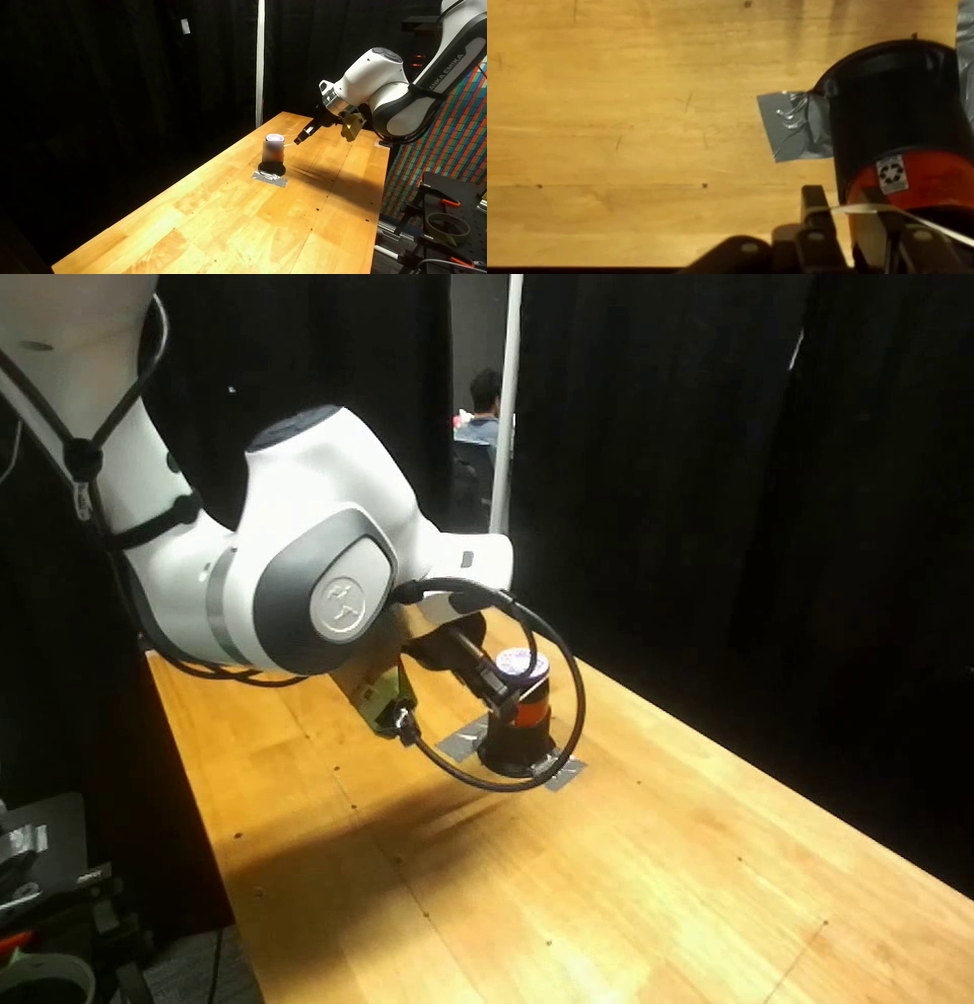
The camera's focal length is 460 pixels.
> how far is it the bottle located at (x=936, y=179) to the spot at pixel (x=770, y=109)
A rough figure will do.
Around 12 centimeters.
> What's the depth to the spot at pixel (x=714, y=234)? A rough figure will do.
Around 45 centimeters.
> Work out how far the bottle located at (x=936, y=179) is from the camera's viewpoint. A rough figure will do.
Around 21 centimeters.
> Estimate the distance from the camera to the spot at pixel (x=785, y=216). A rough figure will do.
Around 42 centimeters.
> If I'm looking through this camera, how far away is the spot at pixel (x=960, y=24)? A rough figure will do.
Around 24 centimeters.
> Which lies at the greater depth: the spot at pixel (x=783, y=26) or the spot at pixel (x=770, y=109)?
The spot at pixel (x=770, y=109).
